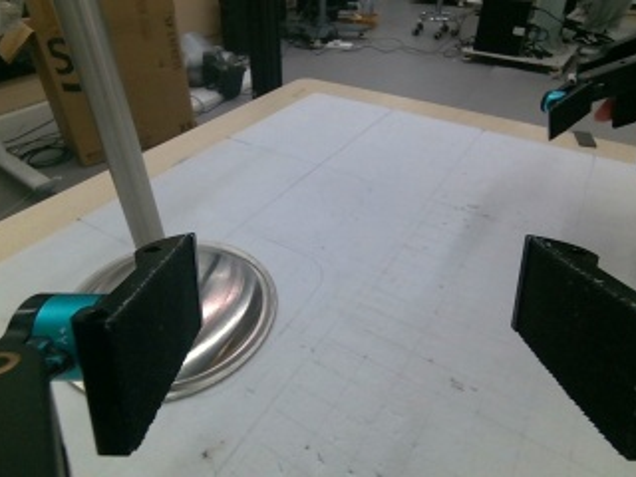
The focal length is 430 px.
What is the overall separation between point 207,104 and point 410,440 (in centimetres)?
227.4

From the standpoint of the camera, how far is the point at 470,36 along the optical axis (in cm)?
330.5

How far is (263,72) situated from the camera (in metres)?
1.391

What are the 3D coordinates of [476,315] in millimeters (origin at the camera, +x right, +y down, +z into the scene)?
(111, 54, 303)

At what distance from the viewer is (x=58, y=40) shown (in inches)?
58.87

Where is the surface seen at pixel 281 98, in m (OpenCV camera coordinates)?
(-0.058, -0.221, 0.680)

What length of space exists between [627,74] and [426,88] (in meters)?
2.424

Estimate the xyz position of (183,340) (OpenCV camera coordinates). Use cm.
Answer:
(-2.9, 2.2, 9.4)

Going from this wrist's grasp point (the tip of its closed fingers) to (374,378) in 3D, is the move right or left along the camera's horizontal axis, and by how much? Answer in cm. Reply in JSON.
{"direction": "right", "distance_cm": 2.5}

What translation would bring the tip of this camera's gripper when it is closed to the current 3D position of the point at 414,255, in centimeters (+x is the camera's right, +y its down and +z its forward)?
(7.0, 0.6, 24.0)

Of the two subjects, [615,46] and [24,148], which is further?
[24,148]

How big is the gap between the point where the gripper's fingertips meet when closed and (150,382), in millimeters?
56

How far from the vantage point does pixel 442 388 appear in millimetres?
256

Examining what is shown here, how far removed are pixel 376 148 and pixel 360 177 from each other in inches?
2.85

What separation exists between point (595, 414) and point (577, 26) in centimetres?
400.6

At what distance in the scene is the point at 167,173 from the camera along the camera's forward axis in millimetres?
454

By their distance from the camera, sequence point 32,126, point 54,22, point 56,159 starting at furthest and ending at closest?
point 32,126 → point 56,159 → point 54,22

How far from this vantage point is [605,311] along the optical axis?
2.92 inches

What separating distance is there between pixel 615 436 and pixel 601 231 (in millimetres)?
372

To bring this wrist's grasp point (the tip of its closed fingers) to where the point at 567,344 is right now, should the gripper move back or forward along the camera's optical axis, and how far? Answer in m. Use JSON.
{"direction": "back", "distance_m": 0.029}

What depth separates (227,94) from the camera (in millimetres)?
2351

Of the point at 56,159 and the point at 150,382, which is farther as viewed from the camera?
the point at 56,159

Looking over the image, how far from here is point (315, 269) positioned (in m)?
0.338

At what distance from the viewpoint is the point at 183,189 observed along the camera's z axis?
43.1cm

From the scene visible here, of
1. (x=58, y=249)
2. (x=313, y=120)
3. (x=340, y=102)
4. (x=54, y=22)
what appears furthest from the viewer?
(x=54, y=22)

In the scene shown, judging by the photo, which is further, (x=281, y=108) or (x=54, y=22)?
(x=54, y=22)

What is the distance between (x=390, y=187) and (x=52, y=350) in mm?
388
